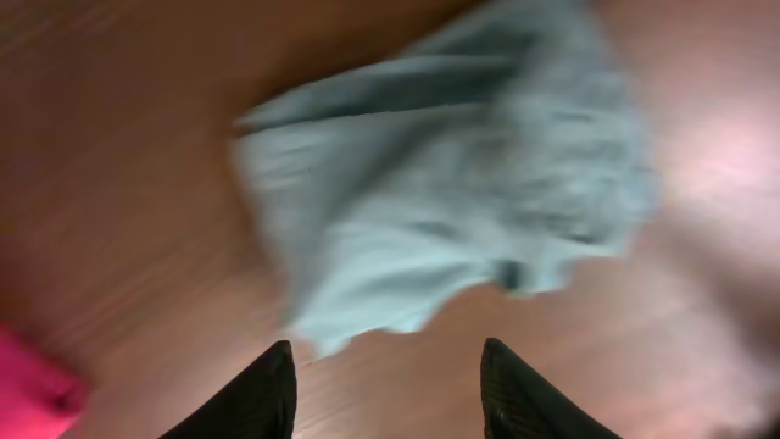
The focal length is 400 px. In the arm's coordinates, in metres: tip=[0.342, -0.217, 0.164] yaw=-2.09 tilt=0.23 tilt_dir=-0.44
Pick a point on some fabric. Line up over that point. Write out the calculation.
Fabric: pixel (429, 190)
Going straight down, the gripper lands at: (394, 220)
Error right in the image ≈ 0.022 m
Error up in the image ≈ 0.016 m
Image right, in the arm's axes = (cos(yaw), sin(yaw)) = (cos(-2.09), sin(-2.09)) = (-0.496, -0.868)
Image up, in the arm's axes = (-sin(yaw), cos(yaw)) = (0.868, -0.496)
Move = error right · image right + error up · image up = 0.022 · (-0.496, -0.868) + 0.016 · (0.868, -0.496) = (0.003, -0.027) m
New position = tip + move = (0.342, -0.217) + (0.003, -0.027) = (0.345, -0.244) m
Length of the move = √(0.003² + (-0.027)²) = 0.027 m
Already lined up (within 0.02 m)? 0.027 ≥ 0.02, so no
